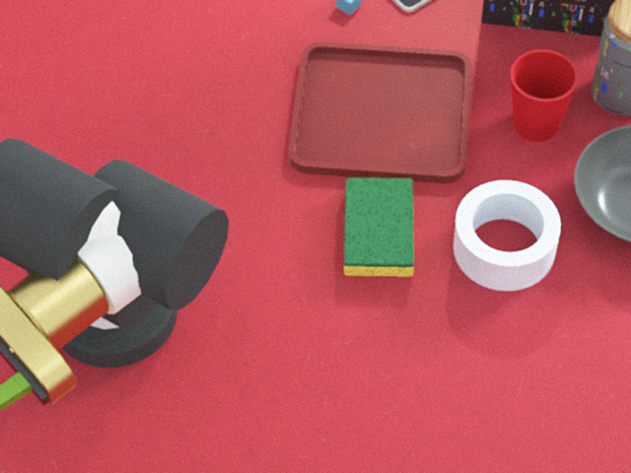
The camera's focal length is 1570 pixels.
Query: Give the 3D distance separating the spot at pixel (623, 127) and the sponge near (379, 227).
1: 1.0ft
2: 0.5ft
3: 1.7ft
Result: 1
Query: What's the distance to the cup near (543, 84) from the camera position?
1: 2.8ft
2: 5.8ft
3: 1.4ft
Result: 2
Query: Estimate depth: the tray near (382, 112).
1: 18.9ft
2: 34.0ft
3: 10.5ft
4: 5.8ft
Result: 4
Query: What depth would a depth sensor at the camera report for the spot at pixel (63, 352)?
1: 3.1ft
2: 5.3ft
Result: 2
Query: what depth is the sponge near (379, 227) at
1: 5.5ft
2: 1.5ft
3: 2.9ft
Result: 1
